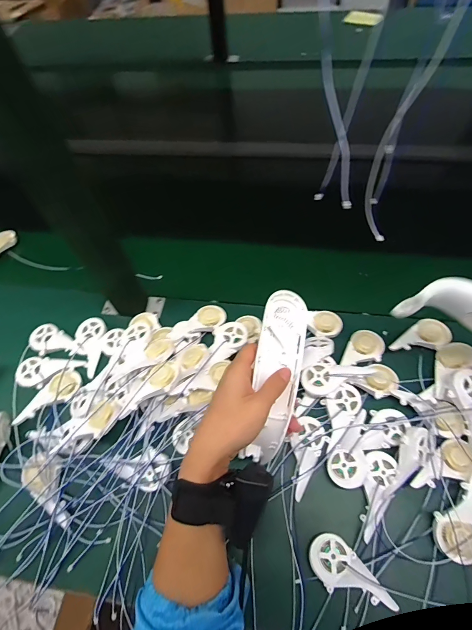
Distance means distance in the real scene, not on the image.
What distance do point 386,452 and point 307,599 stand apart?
17.5 cm

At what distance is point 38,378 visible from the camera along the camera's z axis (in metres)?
0.47

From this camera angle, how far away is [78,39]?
1.33m

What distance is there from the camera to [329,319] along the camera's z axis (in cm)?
48.3

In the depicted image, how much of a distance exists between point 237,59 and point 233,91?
94 millimetres

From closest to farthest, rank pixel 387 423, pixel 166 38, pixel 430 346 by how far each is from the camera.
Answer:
1. pixel 387 423
2. pixel 430 346
3. pixel 166 38

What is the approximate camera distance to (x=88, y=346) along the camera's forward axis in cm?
49.2

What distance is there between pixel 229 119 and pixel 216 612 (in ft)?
4.37

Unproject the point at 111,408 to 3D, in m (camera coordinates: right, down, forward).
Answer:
(-0.158, 0.119, 0.408)

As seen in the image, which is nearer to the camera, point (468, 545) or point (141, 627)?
point (141, 627)

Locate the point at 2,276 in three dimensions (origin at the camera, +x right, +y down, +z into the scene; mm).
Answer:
(-445, -73, 609)

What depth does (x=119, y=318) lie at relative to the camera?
0.52m

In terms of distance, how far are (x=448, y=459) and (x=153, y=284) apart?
1.646ft

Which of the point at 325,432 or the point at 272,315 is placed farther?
the point at 325,432

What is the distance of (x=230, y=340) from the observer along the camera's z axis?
1.498 feet

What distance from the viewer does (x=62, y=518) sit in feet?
1.23

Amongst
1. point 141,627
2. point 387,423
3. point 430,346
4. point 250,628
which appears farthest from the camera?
point 430,346

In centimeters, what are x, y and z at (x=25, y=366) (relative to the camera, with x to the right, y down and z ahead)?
(-31.3, 7.6, 47.5)

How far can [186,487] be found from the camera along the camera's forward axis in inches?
11.25

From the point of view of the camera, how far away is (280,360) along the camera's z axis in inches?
14.34

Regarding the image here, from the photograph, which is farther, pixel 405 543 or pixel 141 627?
pixel 405 543

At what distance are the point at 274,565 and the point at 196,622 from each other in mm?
115

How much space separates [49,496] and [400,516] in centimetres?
41.7
